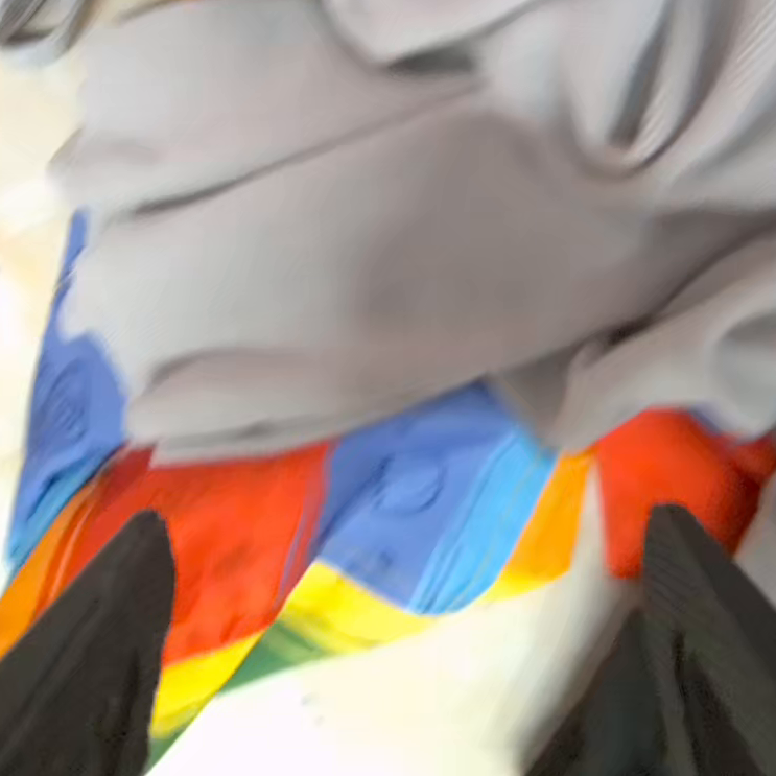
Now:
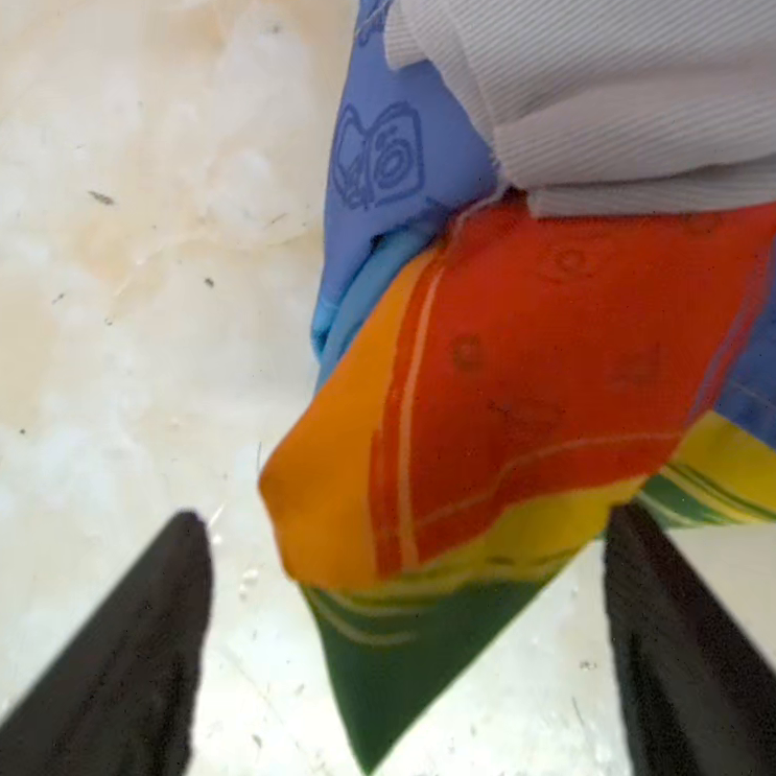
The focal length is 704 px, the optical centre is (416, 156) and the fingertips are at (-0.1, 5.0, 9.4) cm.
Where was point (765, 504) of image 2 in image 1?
[363, 635]
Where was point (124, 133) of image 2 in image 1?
out of view
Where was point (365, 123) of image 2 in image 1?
[50, 377]
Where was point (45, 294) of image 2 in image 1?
out of view
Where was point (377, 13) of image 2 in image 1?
[70, 276]
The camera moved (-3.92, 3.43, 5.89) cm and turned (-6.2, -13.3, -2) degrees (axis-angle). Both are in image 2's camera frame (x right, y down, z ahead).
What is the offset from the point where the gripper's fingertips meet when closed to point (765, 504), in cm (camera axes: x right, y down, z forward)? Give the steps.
Same point in image 1: (363, 635)
Lens distortion: small
Without the rotation = (363, 635) rotated by (6.2, 13.3, 2) degrees = (511, 534)
Parallax in x = 511 - 765 = -254 px
Pixels from centre = 511 - 416 = 95 px
Depth = (focal length · move right - pixels from centre · move ahead) / parallax = (704 · (-3.92) - 95 · 5.89) / (-254) = (-2759.68 - 559.55) / (-254) = -3319.23 / (-254) = 13.1 cm
Right of the camera ≈ 6.5 cm
Down from the camera ≈ 6.1 cm
Offset = (right, down, depth) - fingertips = (6.5, 6.1, 13.1) - (-0.1, 5.0, 9.4) = (6.6, 1.1, 3.7) cm
Would closing now pinch that exact spot? no
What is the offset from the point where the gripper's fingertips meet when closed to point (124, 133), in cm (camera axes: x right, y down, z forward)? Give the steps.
Same point in image 1: out of view, so can't triangulate
Depth ≈ 17.5 cm
Right of the camera = (x - centre x) · depth / focal length = (124 - 416) · 17.5 / 704 = -7.3 cm
Down from the camera = (y - centre y) · depth / focal length = (133 - 156) · 17.5 / 704 = -0.6 cm
Offset = (right, down, depth) - fingertips = (-7.3, -0.6, 17.5) - (-0.1, 5.0, 9.4) = (-7.2, -5.6, 8.1) cm
Would closing now pinch that exact spot? no
